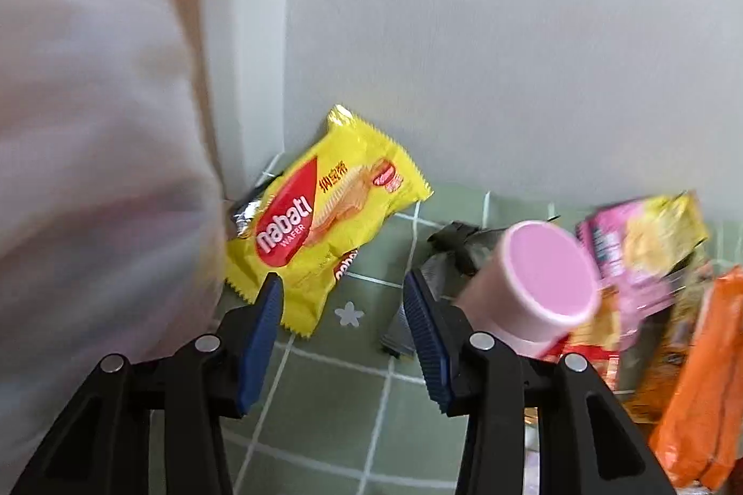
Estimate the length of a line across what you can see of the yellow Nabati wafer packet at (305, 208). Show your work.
Real span ≈ 6.2 cm
Edge pixels: (271, 179), (357, 253)
Span in pixels = √((357 − 271)² + (253 − 179)²) = 113 px
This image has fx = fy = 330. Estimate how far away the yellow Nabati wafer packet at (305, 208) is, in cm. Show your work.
Depth = focal length × real span / span in pixels = 330 × 6.2 / 113 = 18.1 cm
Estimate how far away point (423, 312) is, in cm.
9.1
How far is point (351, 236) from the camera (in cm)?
17.9
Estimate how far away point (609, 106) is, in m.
0.15
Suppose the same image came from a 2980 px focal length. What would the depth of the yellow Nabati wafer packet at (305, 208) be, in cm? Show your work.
Depth = focal length × real span / span in pixels = 2980 × 6.2 / 113 = 163.5 cm
